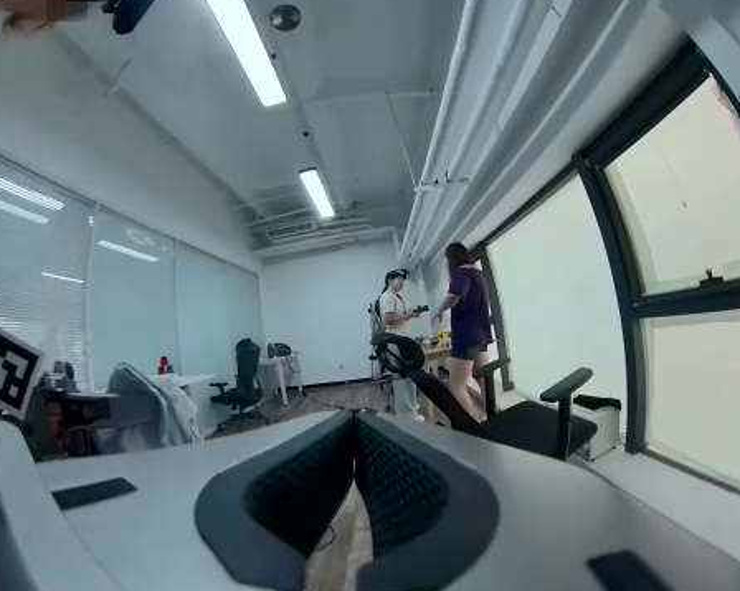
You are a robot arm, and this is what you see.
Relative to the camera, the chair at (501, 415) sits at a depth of 125 cm.
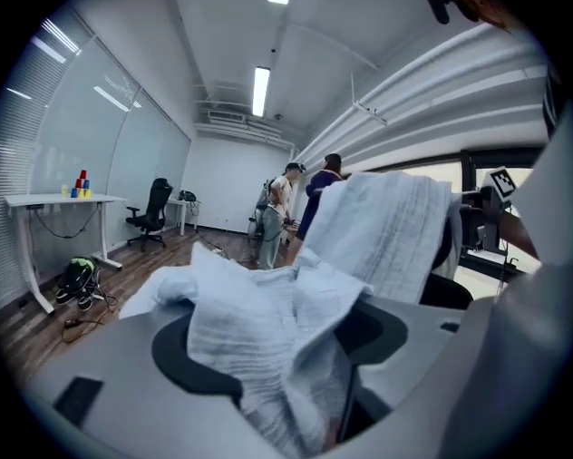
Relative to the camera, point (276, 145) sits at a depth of 345 cm.
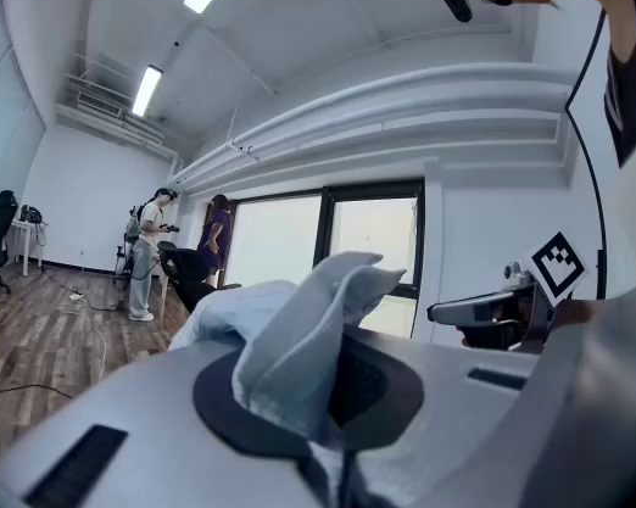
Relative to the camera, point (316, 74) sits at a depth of 161 cm.
